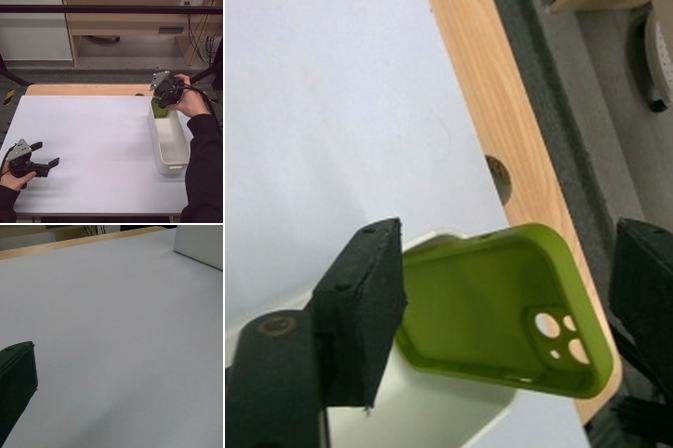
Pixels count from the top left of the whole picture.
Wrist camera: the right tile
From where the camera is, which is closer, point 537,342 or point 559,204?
point 537,342

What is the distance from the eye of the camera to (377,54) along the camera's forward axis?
29.9 cm

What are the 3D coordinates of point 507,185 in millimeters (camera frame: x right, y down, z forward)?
(55, -35, 374)

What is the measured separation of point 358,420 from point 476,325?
0.348 ft

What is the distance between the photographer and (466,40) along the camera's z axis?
14.64 inches

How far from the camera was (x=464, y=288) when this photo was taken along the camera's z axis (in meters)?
0.198

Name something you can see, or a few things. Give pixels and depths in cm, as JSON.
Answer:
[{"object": "green phone case", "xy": [502, 308], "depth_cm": 18.7}]

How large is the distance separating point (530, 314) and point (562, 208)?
0.251 metres

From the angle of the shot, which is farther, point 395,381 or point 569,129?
point 569,129

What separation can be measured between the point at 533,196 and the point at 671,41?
1088 mm

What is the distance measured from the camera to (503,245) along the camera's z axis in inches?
6.54

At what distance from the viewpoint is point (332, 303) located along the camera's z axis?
70mm

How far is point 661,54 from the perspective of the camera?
1.569 metres

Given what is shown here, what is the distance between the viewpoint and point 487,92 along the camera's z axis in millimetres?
377

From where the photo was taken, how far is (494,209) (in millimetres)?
332

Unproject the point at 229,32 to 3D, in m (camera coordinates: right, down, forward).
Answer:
(-0.130, -0.114, 0.248)

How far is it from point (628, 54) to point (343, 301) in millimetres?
1902

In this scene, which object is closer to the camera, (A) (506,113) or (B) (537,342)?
(B) (537,342)
